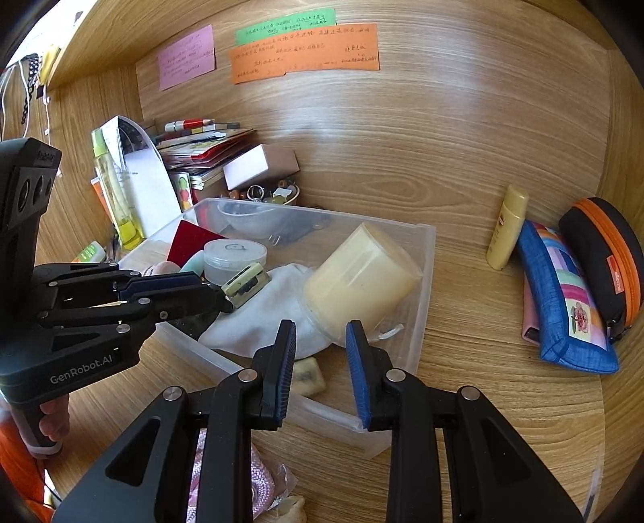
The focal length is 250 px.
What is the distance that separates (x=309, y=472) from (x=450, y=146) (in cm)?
33.7

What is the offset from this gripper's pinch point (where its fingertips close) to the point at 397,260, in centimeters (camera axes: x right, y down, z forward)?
(4.4, -4.1, 0.8)

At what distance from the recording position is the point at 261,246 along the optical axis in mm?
255

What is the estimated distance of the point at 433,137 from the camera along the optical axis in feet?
0.783

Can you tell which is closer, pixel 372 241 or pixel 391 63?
pixel 372 241

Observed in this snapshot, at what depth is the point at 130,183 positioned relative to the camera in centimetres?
30.7

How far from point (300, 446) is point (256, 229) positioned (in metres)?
0.225

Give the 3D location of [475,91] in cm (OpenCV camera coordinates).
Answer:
(17.5, -19.6, 18.1)

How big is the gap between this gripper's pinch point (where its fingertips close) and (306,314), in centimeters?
3.2

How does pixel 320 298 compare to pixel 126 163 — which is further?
pixel 126 163

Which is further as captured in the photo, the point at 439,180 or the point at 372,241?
the point at 439,180

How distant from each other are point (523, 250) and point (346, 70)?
0.947 feet

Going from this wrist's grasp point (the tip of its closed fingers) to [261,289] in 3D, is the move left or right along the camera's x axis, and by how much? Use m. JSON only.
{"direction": "left", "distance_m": 0.042}

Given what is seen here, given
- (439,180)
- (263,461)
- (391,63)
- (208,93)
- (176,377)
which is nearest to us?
(263,461)

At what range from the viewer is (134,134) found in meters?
0.215

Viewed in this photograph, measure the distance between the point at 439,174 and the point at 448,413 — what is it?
279mm

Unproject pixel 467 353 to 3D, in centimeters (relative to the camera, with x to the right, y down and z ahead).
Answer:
(12.9, 7.3, 17.8)

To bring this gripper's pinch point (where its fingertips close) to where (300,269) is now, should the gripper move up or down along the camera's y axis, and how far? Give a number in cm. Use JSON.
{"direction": "up", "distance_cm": 3.6}

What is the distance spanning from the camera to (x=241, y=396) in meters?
0.067

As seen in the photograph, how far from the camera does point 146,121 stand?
0.347 meters

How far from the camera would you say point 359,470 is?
0.119m

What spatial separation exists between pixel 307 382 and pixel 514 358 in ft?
0.606

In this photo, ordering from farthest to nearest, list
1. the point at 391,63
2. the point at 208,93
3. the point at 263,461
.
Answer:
the point at 208,93, the point at 391,63, the point at 263,461

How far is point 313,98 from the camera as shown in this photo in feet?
0.859

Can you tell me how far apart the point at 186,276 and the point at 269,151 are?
0.621 ft

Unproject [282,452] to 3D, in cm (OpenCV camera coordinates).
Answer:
(-2.4, 12.3, 13.2)

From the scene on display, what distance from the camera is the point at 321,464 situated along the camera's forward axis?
0.125 metres
